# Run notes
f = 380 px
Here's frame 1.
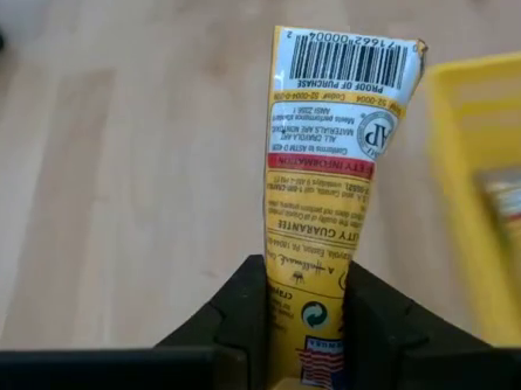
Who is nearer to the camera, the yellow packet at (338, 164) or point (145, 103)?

the yellow packet at (338, 164)

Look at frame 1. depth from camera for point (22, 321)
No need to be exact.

approx. 0.23 m

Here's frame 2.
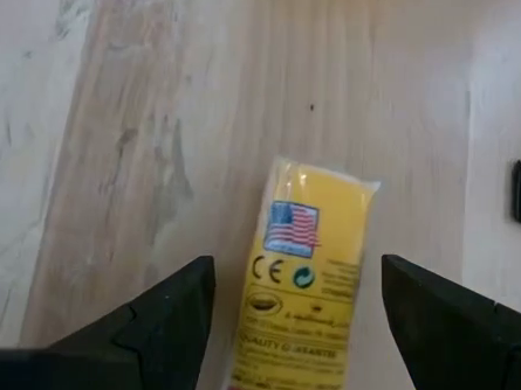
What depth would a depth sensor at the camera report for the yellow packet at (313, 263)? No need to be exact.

approx. 0.10 m

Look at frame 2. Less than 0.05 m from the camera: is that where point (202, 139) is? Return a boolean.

false

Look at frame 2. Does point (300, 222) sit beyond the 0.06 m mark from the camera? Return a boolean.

true

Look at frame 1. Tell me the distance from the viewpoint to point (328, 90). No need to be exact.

approx. 0.08 m

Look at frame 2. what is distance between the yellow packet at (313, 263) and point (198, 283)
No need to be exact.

approx. 0.03 m

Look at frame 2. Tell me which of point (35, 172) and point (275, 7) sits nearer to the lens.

point (35, 172)

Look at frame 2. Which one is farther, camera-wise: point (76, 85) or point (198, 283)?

point (76, 85)

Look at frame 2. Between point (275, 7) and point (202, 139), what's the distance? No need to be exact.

approx. 0.06 m

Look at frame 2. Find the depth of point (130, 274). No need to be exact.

approx. 0.12 m

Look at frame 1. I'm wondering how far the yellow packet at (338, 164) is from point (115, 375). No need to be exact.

approx. 0.06 m

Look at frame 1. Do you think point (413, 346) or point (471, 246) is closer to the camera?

point (413, 346)

